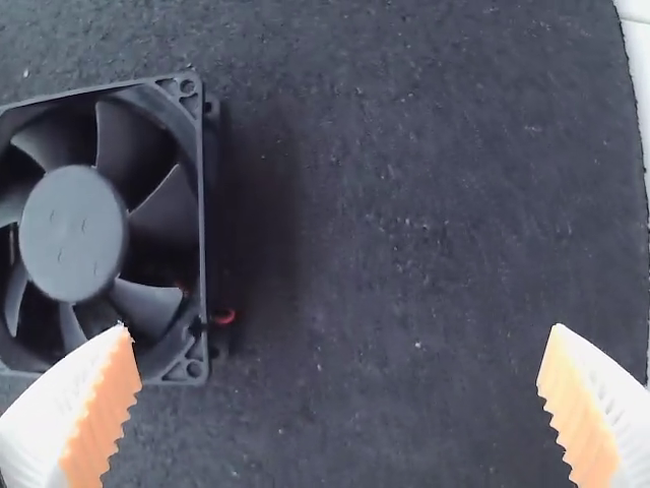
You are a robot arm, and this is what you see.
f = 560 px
In this image, the depth of the fan at pixel 96,229 is roughly 15.9cm.
In this image, the depth of the point at 241,23 is roughly 18.8cm.
In this image, the depth of the point at 363,162 is roughly 18.9cm.
In this image, the depth of the point at 136,283 is roughly 16.3cm.
In this image, the depth of the point at 365,331 is roughly 18.9cm.
In this image, the depth of the point at 26,337 is roughly 16.3cm.
